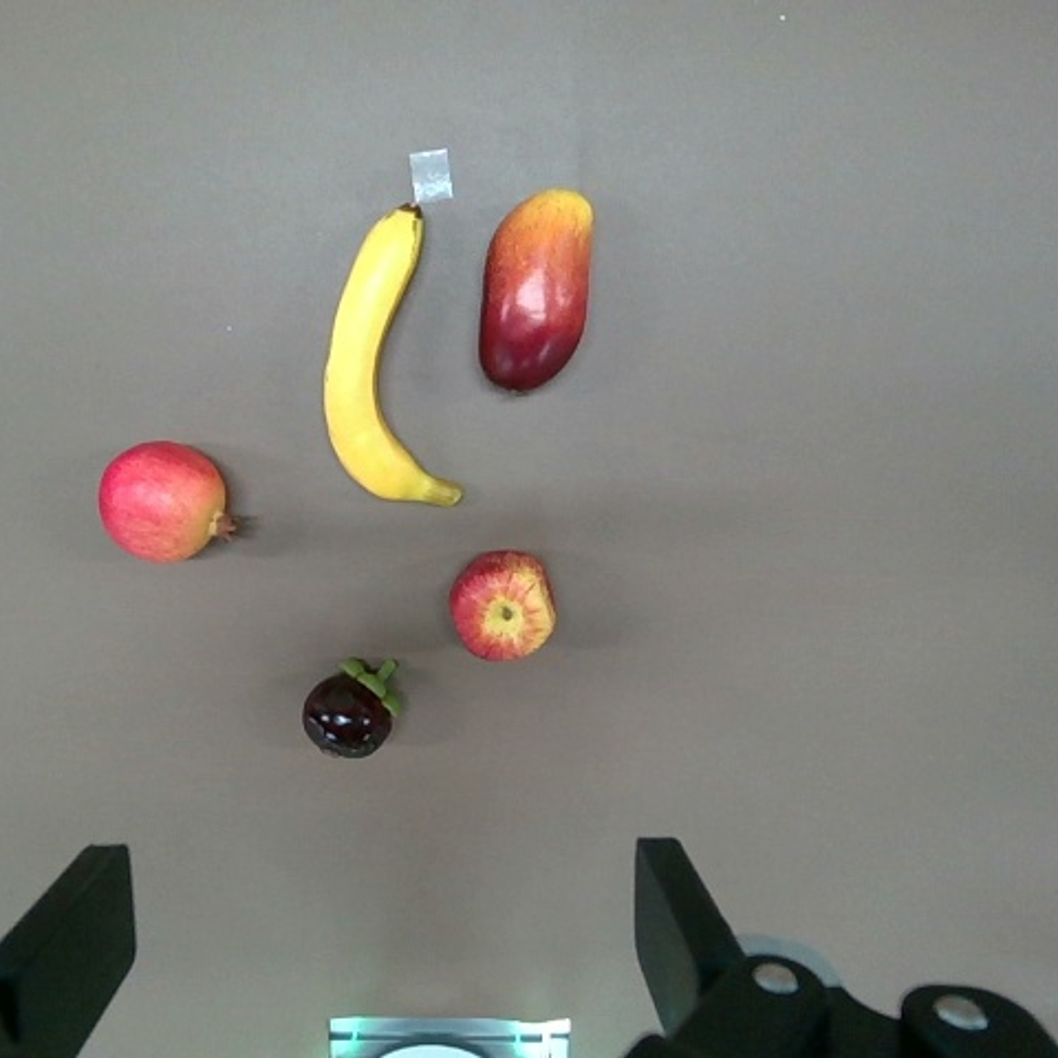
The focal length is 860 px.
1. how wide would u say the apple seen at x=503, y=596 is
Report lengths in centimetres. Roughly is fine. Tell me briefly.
The physical width of the apple seen at x=503, y=596 comes out to 7 centimetres.
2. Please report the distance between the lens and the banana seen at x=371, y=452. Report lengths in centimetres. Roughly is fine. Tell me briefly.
From the lens, the banana seen at x=371, y=452 is about 54 centimetres away.
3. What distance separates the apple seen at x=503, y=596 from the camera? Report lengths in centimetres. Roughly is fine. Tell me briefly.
The estimated depth of the apple seen at x=503, y=596 from the camera is 54 centimetres.
